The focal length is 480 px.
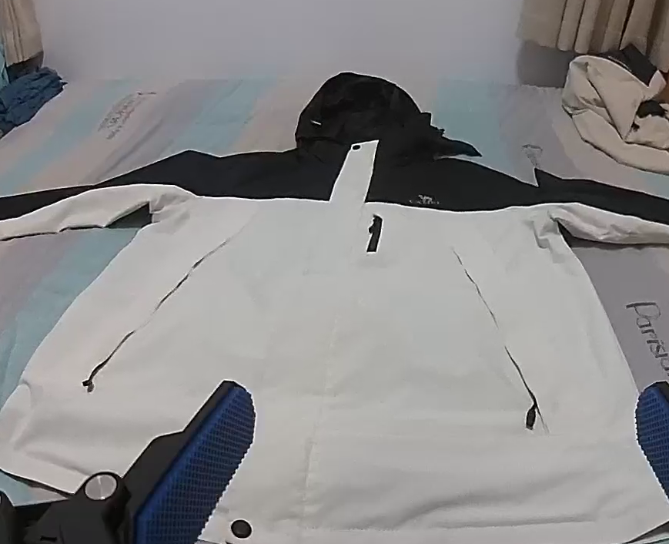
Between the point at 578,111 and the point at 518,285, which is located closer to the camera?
the point at 518,285

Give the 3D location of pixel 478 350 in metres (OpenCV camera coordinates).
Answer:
(0.141, 0.078, 0.451)

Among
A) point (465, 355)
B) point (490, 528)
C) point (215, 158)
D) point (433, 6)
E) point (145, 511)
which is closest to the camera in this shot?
point (145, 511)

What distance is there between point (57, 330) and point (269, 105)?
0.809 meters

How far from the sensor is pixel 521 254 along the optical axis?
58.2cm

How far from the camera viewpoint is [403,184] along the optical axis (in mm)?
778

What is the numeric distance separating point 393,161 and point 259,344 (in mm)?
486

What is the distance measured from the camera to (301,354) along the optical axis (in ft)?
1.504

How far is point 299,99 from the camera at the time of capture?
115.4 cm

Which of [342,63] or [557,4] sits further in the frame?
[342,63]

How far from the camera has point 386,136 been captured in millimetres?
911

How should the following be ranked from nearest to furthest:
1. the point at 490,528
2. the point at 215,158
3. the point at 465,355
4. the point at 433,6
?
the point at 490,528
the point at 465,355
the point at 215,158
the point at 433,6

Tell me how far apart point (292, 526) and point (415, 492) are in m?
0.095

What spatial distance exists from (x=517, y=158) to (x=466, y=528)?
0.809 meters

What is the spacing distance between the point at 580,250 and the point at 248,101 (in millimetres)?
899

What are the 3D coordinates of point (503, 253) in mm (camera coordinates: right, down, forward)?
(219, -23, 589)

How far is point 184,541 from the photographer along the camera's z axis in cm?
8.1

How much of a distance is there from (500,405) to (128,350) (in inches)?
14.82

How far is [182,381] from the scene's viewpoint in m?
0.431

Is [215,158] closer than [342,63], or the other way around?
[215,158]

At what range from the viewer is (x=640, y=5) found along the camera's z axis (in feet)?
3.193

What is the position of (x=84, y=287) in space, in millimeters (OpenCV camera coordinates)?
(-340, 22, 575)

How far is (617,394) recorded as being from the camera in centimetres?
38.1
